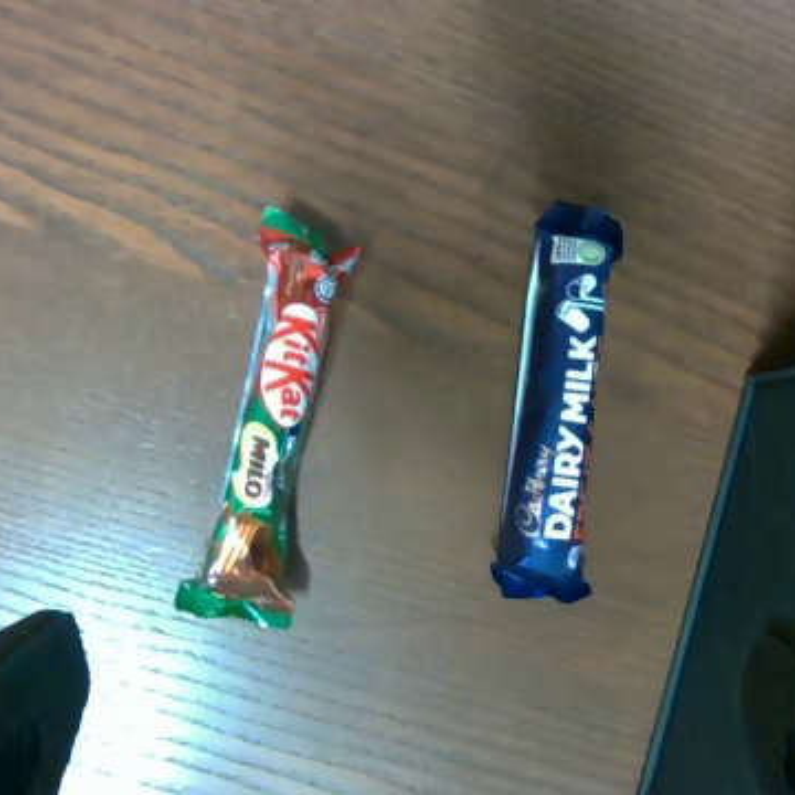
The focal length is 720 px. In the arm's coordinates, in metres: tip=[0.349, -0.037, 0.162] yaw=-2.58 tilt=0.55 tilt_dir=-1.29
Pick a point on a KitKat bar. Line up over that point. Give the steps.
KitKat bar: pixel (268, 420)
Where the gripper would land: (326, 522)
Gap right in the image ≈ -0.022 m
Gap up in the image ≈ 0.036 m
Image right, in the arm's axes = (cos(yaw), sin(yaw)) = (cos(-2.58), sin(-2.58)) = (-0.846, -0.533)
Image up, in the arm's axes = (-sin(yaw), cos(yaw)) = (0.533, -0.846)
Move = gap right × image right + gap up × image up = -0.022 × (-0.846, -0.533) + 0.036 × (0.533, -0.846) = (0.038, -0.019) m
Target = tip + move = (0.349, -0.037) + (0.038, -0.019) = (0.387, -0.056) m
Length of the move = √(0.038² + (-0.019)²) = 0.042 m
Lined up before moving (within 0.02 m)? 0.042 ≥ 0.02, so no
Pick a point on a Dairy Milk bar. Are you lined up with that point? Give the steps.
Dairy Milk bar: pixel (564, 409)
Where the gripper would land: (326, 522)
Gap right in the image ≈ 0.081 m
Gap up in the image ≈ 0.042 m
Image right, in the arm's axes = (cos(yaw), sin(yaw)) = (cos(-2.58), sin(-2.58)) = (-0.846, -0.533)
Image up, in the arm's axes = (-sin(yaw), cos(yaw)) = (0.533, -0.846)
Move = gap right × image right + gap up × image up = 0.081 × (-0.846, -0.533) + 0.042 × (0.533, -0.846) = (-0.046, -0.079) m
Target = tip + move = (0.349, -0.037) + (-0.046, -0.079) = (0.303, -0.116) m
Length of the move = √((-0.046)² + (-0.079)²) = 0.091 m
Lined up (within 0.02 m)? 0.091 ≥ 0.02, so no
